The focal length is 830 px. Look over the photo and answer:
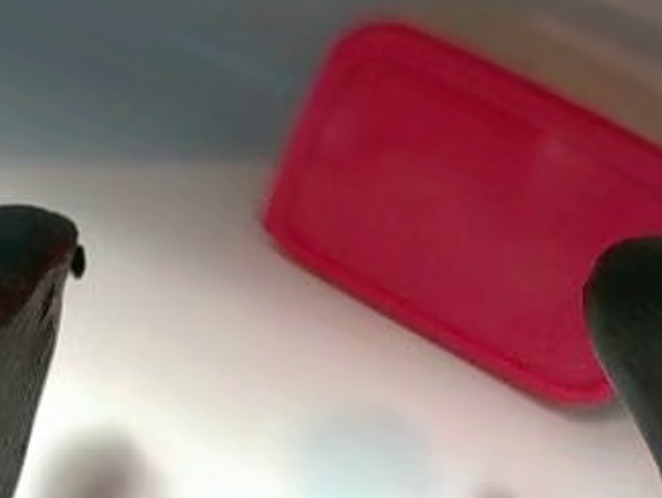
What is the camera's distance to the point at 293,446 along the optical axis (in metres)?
0.149

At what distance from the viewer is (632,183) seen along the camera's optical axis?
0.523ft

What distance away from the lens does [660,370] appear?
0.088 metres

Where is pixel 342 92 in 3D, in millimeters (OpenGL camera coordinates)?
(2, 33, -169)

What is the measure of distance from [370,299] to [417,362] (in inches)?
0.62

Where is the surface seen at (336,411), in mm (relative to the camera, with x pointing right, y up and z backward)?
(1, -30, -156)

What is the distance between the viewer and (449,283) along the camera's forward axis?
0.554 ft

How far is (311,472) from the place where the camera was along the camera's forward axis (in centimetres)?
14.7

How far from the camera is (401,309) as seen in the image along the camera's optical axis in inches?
6.71

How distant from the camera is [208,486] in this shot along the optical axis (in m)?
0.140

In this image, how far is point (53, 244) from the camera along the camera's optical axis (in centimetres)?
8.4

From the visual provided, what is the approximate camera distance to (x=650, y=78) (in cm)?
19.0

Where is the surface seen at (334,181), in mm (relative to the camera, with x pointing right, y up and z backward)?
(1, 14, -172)

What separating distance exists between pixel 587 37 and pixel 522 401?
0.280 feet
